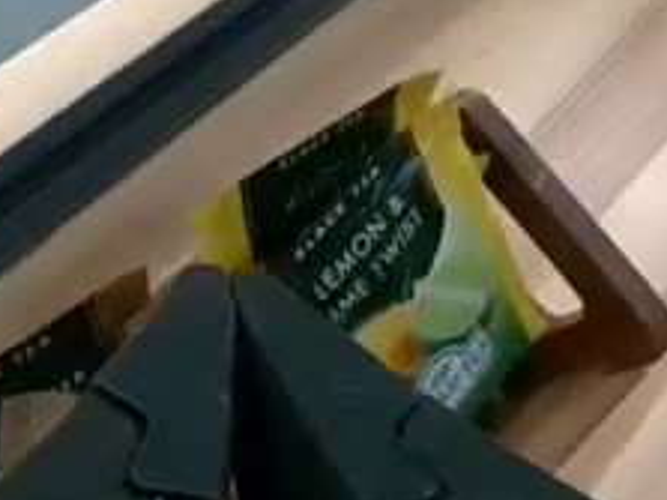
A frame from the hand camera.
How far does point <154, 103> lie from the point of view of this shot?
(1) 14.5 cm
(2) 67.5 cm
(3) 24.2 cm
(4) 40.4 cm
3
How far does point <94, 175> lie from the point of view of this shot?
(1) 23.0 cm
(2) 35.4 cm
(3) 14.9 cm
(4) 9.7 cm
1
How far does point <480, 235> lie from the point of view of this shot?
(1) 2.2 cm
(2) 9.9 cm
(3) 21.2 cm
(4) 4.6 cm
3
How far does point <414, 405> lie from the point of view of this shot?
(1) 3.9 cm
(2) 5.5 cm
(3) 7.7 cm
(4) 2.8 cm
3
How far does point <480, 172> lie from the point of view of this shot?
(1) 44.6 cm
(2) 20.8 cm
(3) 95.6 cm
2
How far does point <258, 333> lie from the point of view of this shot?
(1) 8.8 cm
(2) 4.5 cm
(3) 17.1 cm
1
